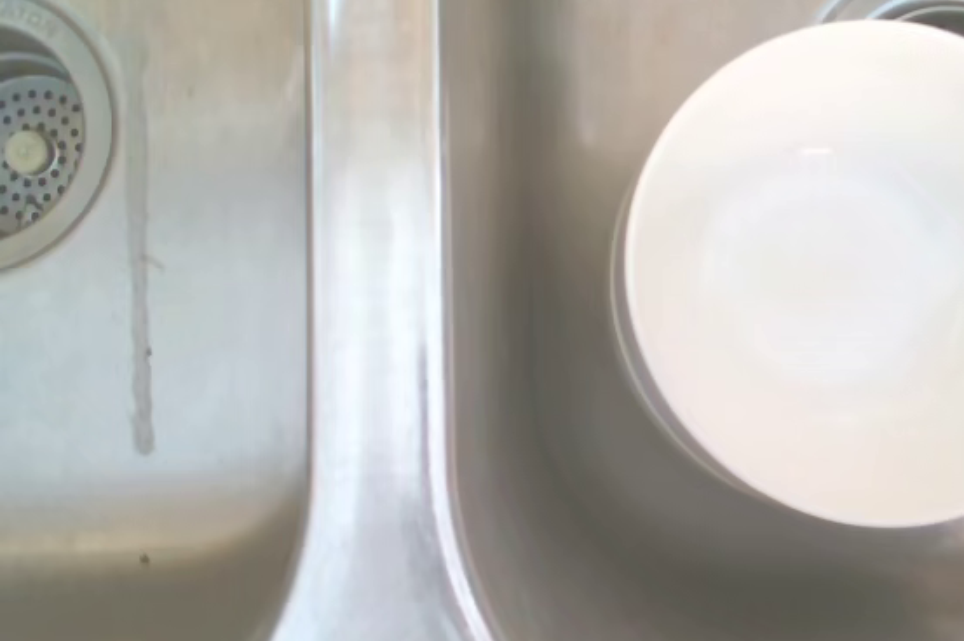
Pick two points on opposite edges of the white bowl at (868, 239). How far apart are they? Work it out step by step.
Physical size ≈ 14.0 cm
Edge pixels: (868, 21), (868, 525)
Size in pixels = 525 - 21 = 504 px
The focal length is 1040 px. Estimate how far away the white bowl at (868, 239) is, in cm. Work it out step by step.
Distance from the camera = focal length · physical size / size in pixels = 1040 · 14.0 / 504 = 28.9 cm
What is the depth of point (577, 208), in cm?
38.9
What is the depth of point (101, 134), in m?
0.39
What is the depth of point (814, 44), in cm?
29.4
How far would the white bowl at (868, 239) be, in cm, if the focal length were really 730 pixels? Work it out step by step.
Distance from the camera = focal length · physical size / size in pixels = 730 · 14.0 / 504 = 20.3 cm
